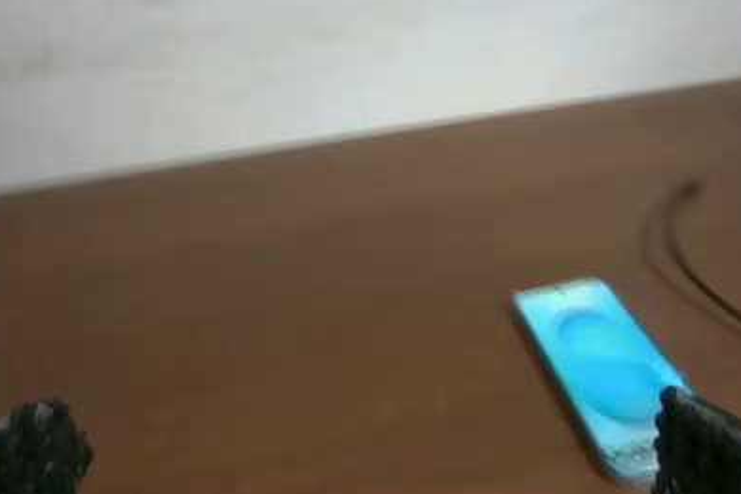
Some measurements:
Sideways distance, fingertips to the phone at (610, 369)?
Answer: Right: 0.144 metres.
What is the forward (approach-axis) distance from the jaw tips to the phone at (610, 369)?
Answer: About 0.222 metres.
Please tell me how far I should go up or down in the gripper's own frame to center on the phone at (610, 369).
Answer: Down: 0.177 metres.
